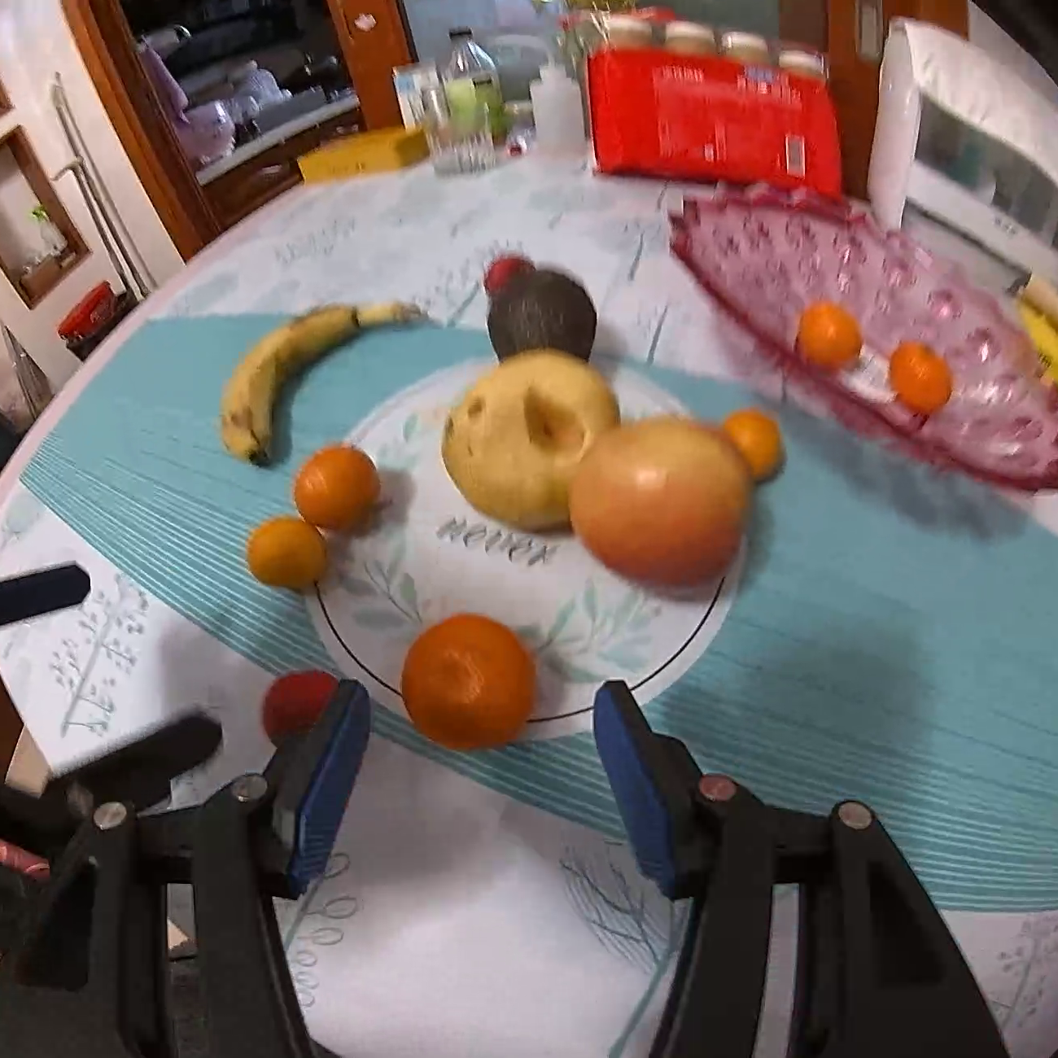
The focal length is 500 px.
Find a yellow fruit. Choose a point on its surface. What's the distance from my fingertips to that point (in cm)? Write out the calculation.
Where the fingertips would meet: at (485, 696), depth ≈ 12.9 cm
Yellow fruit: at (286, 548), depth ≈ 19.6 cm
Forward = object depth - fingertip depth = 19.6 - 12.9 = 6.7 cm
Right of the fingertips ≈ -8.2 cm
Down from the fingertips ≈ -4.1 cm
Straight-line distance = √(forward² + right² + down²) = √(6.7² + (-8.2)² + (-4.1)²) = 11.4 cm
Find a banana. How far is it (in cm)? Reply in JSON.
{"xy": [305, 339], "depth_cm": 28.1}
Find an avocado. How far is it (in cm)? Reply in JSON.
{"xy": [540, 310], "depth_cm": 21.6}
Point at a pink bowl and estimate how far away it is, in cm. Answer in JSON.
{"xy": [771, 251], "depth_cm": 24.8}
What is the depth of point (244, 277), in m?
0.41
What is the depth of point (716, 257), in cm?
22.7
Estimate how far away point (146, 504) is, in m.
0.27
